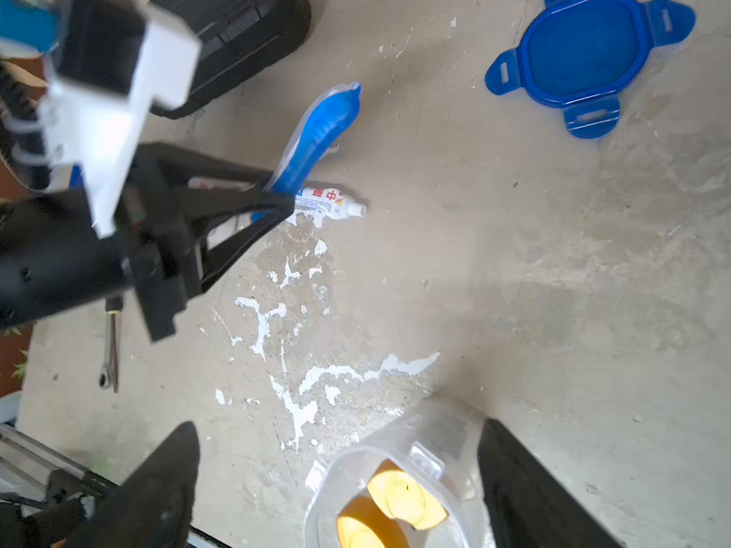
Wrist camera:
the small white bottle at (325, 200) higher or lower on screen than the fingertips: higher
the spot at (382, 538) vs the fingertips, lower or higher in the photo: lower
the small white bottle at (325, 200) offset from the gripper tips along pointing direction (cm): 27.2
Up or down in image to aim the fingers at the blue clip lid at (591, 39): up
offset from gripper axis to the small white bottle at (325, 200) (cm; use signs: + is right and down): -1.3, 4.5
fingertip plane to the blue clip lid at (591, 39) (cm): 24.5
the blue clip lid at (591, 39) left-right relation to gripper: right
